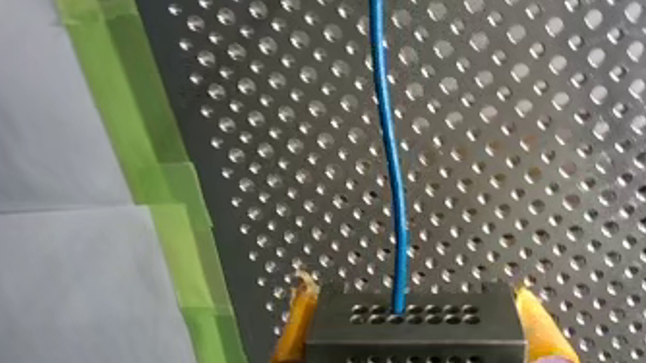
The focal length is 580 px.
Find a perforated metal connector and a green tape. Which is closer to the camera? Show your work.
Perforated metal connector: pixel (455, 335), depth ≈ 10.6 cm
Green tape: pixel (99, 10), depth ≈ 34.8 cm
Depths: 10.6 < 34.8
Answer: perforated metal connector
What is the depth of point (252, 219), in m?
0.39
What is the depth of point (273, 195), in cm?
37.6
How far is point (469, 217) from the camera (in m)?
0.36
